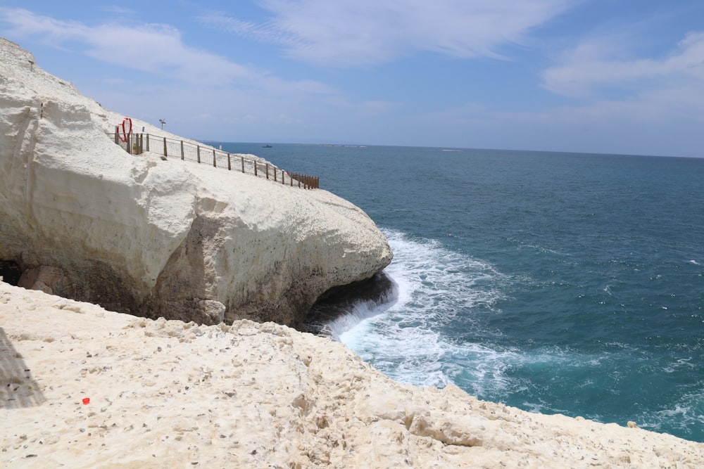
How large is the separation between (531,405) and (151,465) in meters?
13.3

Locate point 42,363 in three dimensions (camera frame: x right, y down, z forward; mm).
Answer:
(-5473, 2279, 8570)

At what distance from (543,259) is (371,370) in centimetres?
2517

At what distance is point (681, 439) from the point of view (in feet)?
36.9

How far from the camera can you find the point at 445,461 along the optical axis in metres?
8.03

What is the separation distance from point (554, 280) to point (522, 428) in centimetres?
2036

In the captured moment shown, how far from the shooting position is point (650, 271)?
98.8 feet

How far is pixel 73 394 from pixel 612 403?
52.9 feet

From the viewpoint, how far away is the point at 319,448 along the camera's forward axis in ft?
25.3

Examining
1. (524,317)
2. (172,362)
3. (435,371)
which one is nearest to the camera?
(172,362)

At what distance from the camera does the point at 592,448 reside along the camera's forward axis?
959 cm

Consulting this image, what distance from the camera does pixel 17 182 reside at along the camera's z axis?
14.1 metres

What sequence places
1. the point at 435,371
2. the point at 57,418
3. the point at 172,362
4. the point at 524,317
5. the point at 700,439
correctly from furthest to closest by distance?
the point at 524,317
the point at 435,371
the point at 700,439
the point at 172,362
the point at 57,418

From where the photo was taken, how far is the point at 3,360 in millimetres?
8375

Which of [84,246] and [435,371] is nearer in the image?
[84,246]

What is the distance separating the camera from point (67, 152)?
14398 mm

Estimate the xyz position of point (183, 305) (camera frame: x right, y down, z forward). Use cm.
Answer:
(-555, 234, 1596)

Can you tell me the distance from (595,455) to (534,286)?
62.8 feet

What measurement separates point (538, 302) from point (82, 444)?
2279 centimetres

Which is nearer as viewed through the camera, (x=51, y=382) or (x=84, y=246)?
(x=51, y=382)

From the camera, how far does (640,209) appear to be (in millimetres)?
55000

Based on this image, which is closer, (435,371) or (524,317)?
(435,371)

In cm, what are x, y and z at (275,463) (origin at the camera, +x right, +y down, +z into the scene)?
(-109, 327, 692)
